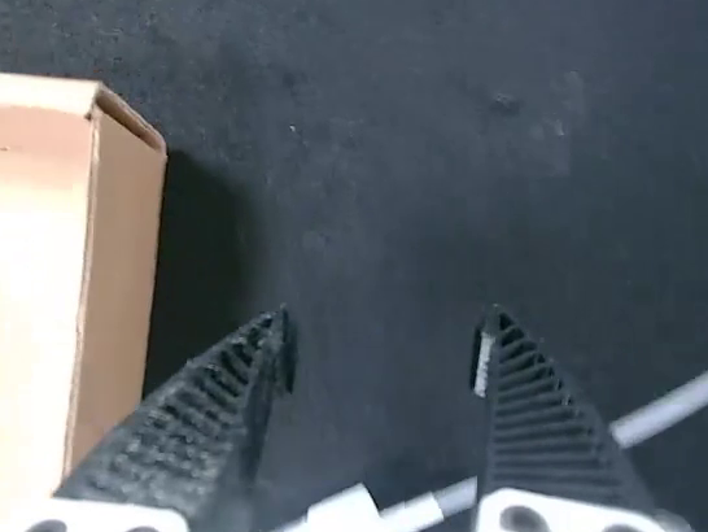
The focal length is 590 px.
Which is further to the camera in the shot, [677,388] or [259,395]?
[677,388]

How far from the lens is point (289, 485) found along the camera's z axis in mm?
177

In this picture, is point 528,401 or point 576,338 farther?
point 576,338

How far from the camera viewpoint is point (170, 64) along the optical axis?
0.600 feet

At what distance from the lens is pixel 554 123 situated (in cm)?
18.1

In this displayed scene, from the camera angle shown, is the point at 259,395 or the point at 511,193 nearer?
the point at 259,395

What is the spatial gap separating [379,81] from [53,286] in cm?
11.8

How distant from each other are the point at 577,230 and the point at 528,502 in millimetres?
116

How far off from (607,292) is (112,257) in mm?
140

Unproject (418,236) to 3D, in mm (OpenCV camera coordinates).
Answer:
(20, -9, 180)

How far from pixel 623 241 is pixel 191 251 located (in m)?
0.131

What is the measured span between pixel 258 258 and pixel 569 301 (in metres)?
0.095

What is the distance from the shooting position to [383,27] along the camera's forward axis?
7.20 inches

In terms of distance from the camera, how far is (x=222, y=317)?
18.0 centimetres

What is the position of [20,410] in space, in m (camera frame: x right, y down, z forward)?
(-0.101, 0.044, 0.177)

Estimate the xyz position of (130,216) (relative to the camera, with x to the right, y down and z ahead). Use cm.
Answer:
(-5.9, -1.3, 15.5)

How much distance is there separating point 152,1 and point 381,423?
0.491ft

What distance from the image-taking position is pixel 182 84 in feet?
0.599

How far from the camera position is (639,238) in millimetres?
179

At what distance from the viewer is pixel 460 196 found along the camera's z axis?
180mm

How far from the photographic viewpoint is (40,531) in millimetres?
76
